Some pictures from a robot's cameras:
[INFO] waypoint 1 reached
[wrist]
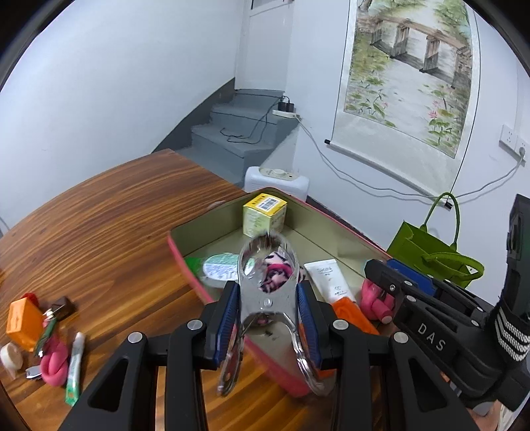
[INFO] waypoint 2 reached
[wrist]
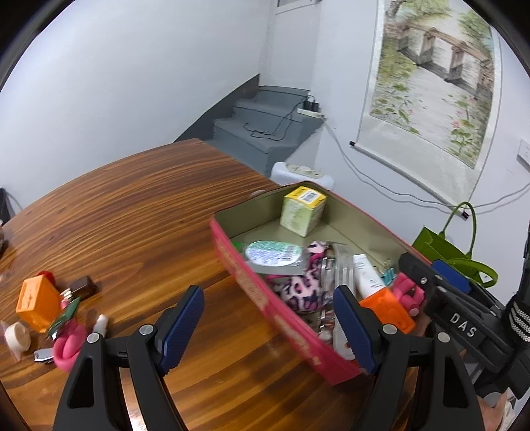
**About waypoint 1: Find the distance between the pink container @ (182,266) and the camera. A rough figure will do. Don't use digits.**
One hundred ninety-nine millimetres

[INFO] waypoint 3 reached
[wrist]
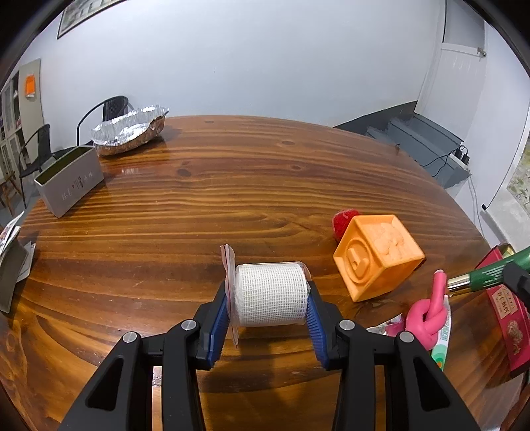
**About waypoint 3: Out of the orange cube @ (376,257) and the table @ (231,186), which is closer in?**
The orange cube

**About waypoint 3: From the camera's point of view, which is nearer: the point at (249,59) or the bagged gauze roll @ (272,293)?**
The bagged gauze roll @ (272,293)

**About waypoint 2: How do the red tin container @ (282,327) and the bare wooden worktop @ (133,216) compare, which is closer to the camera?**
The red tin container

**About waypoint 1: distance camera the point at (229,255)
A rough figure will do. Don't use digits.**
Two hundred fourteen millimetres

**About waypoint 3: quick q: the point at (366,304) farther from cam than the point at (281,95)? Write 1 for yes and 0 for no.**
0

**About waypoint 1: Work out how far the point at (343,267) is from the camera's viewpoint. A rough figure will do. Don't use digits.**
Two hundred seventy-one millimetres

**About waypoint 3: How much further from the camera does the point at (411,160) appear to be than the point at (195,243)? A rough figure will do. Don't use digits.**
Three hundred thirty-four millimetres

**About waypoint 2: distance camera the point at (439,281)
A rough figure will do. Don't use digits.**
One hundred eleven millimetres

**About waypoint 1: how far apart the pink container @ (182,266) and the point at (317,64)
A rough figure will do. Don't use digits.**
One thousand three hundred twenty-seven millimetres

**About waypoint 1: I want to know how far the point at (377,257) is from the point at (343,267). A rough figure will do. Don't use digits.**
Fifty-seven millimetres

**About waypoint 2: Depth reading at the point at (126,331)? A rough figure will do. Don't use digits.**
One hundred sixty-three millimetres

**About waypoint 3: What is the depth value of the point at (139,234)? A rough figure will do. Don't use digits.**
One hundred eighty-one millimetres

